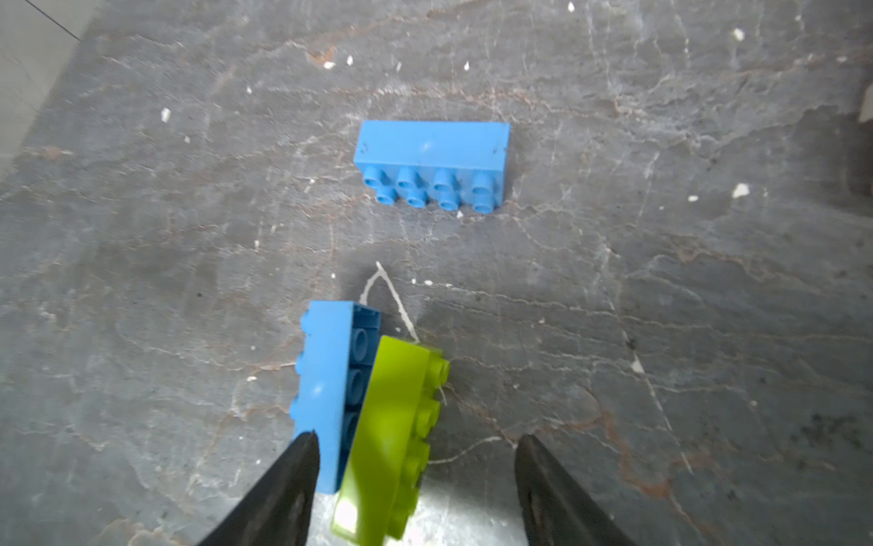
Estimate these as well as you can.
Is the blue brick @ (419, 162) less than 0.05m from the gripper's fingertips? (Y/N)
N
What distance is the lime green lego from the robot's fingertips?
roughly 0.015m
